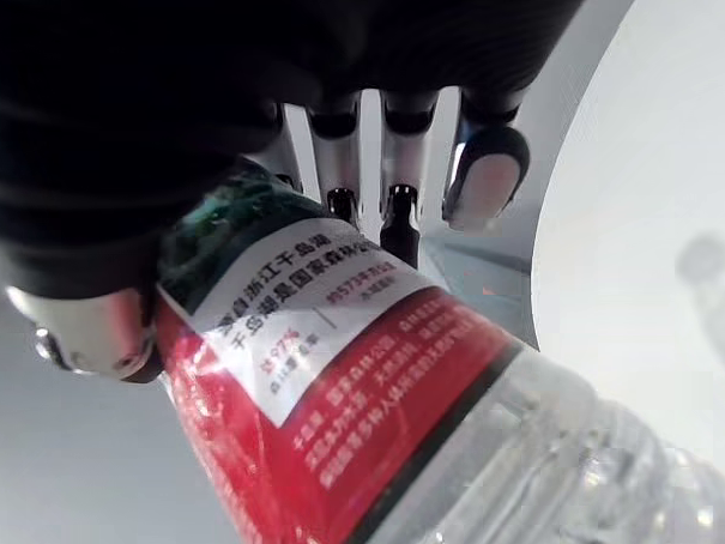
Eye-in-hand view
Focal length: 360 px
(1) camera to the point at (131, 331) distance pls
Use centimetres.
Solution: about 7.8 cm
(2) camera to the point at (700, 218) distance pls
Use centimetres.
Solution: about 25.9 cm
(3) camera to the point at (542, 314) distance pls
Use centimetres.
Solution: about 46.6 cm
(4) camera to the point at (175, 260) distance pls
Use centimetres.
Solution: about 7.7 cm
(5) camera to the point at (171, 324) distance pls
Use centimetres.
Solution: about 7.6 cm
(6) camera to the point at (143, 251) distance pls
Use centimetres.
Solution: about 6.6 cm
